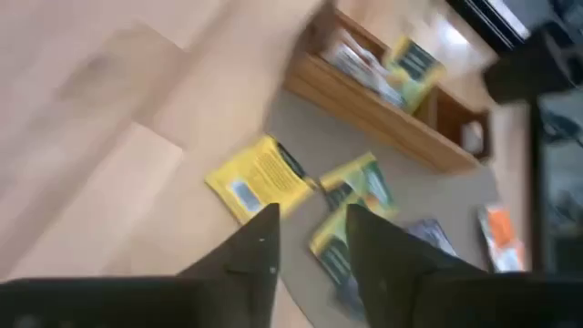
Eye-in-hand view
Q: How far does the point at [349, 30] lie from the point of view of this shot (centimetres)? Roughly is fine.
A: 30 centimetres
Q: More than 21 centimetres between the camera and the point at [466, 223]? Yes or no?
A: yes
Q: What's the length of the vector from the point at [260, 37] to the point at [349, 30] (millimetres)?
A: 90 millimetres
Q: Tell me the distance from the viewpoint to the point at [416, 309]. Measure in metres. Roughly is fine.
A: 0.06 metres
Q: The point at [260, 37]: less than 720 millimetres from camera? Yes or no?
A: yes
